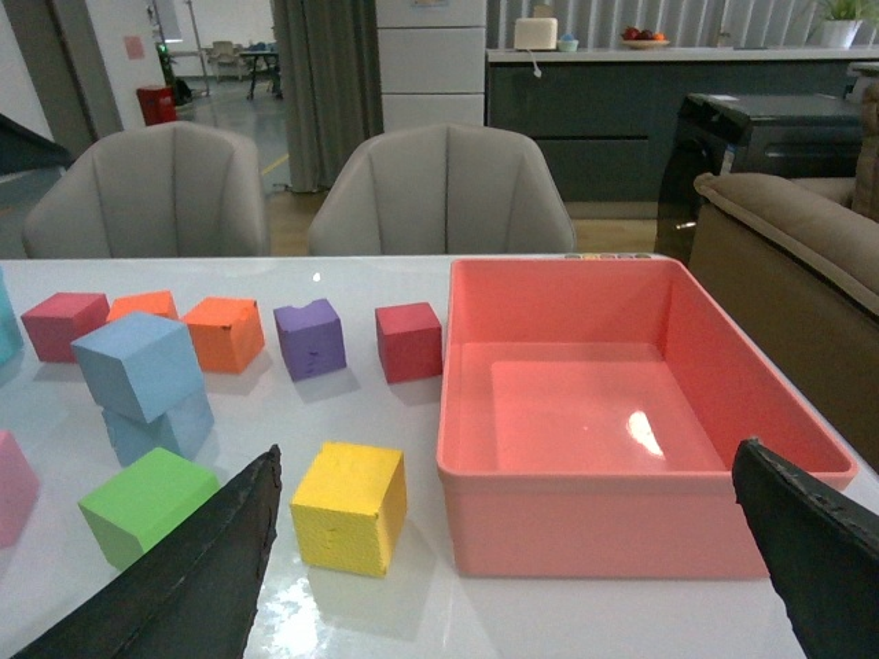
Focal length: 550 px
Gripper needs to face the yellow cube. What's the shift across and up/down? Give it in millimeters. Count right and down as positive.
[-67, 197]
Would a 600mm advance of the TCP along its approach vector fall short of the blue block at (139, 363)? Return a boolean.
False
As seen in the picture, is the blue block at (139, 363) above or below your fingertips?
Above
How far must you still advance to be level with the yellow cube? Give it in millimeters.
175
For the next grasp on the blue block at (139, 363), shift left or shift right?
left
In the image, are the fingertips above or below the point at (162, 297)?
Below
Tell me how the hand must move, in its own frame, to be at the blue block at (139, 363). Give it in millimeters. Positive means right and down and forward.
[-235, 153, 268]
